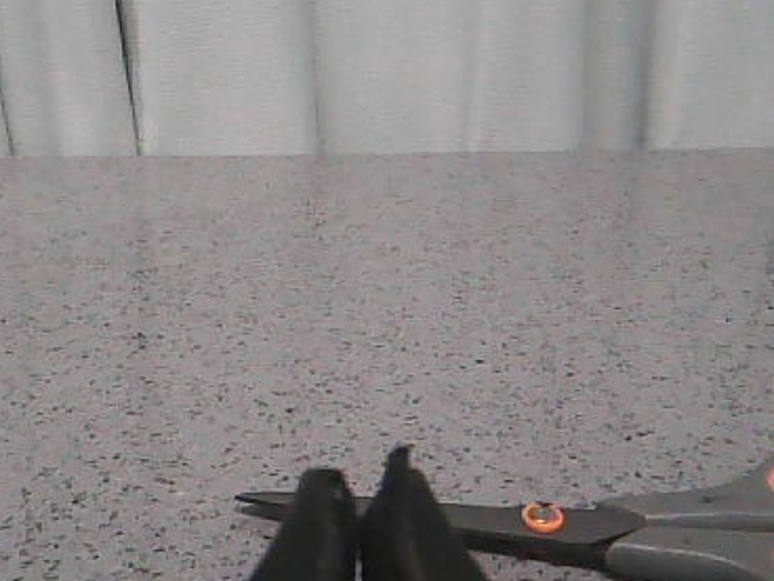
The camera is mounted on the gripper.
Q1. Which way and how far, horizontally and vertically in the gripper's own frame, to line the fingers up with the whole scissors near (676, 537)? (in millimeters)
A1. right by 79 millimeters / down by 84 millimeters

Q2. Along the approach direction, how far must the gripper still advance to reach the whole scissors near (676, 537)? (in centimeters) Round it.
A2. 12 centimeters

